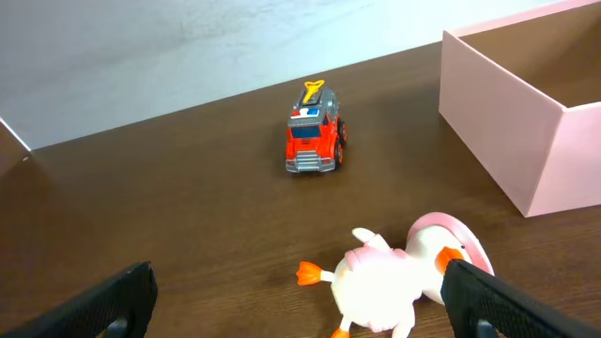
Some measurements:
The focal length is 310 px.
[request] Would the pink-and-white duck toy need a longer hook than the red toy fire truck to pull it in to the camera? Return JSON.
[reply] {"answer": "no"}
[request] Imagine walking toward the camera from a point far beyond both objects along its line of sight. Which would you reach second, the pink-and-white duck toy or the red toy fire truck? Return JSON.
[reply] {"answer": "the pink-and-white duck toy"}
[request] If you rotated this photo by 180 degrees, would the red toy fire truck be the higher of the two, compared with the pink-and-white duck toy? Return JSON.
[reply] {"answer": "no"}
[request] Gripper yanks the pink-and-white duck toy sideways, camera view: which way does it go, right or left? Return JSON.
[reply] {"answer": "left"}
